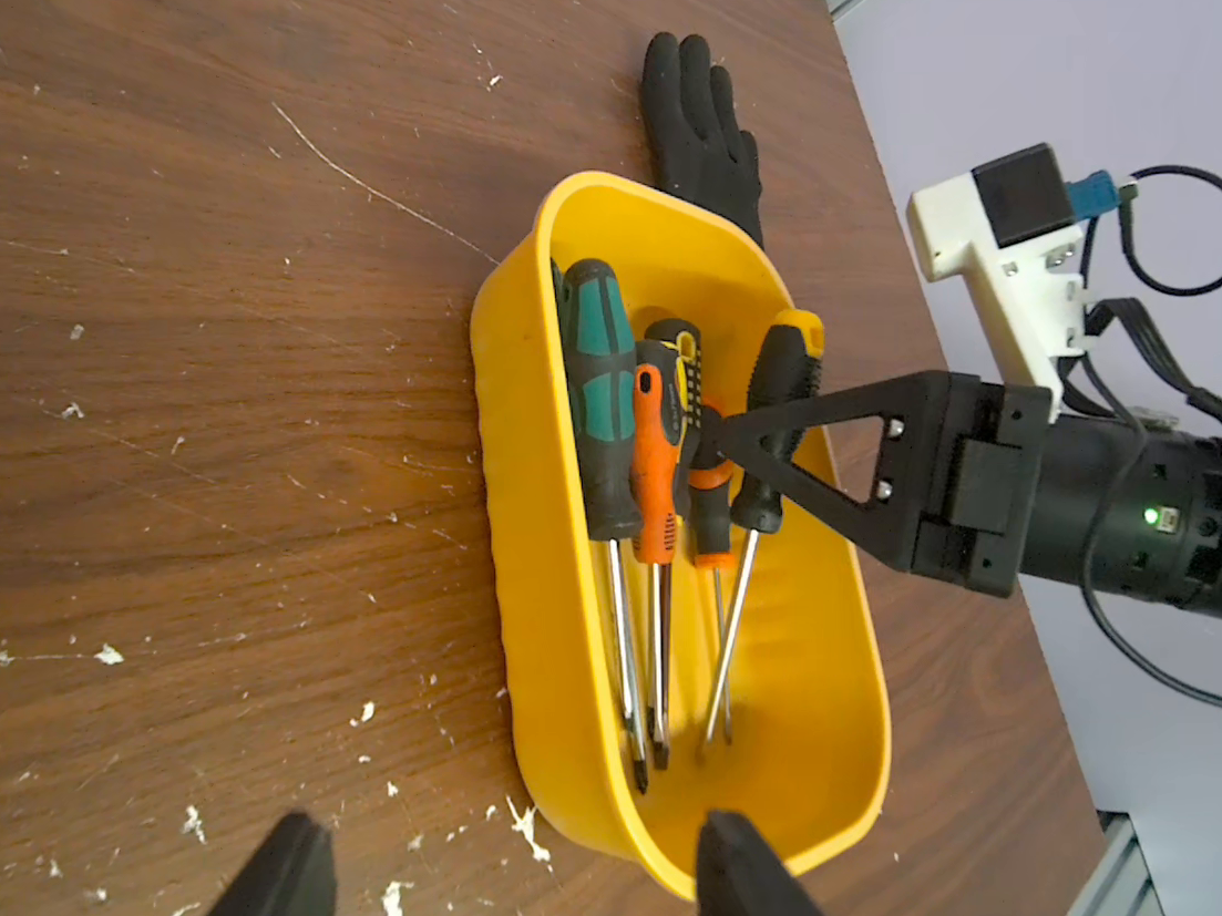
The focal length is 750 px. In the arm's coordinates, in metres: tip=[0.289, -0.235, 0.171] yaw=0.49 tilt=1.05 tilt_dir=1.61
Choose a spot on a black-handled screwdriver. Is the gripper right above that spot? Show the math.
Black-handled screwdriver: pixel (788, 362)
Where the gripper would land: (166, 794)
Gap right in the picture ≈ 0.200 m
Gap up in the picture ≈ 0.150 m
Picture right, in the arm's axes = (cos(yaw), sin(yaw)) = (cos(0.49), sin(0.49)) = (0.882, 0.471)
Picture up, in the arm's axes = (-sin(yaw), cos(yaw)) = (-0.471, 0.882)
Move = gap right × picture right + gap up × picture up = 0.200 × (0.882, 0.471) + 0.150 × (-0.471, 0.882) = (0.106, 0.227) m
Target = tip + move = (0.289, -0.235) + (0.106, 0.227) = (0.395, -0.008) m
Length of the move = √(0.106² + 0.227²) = 0.251 m
Lined up (within 0.02 m)? 0.251 ≥ 0.02, so no
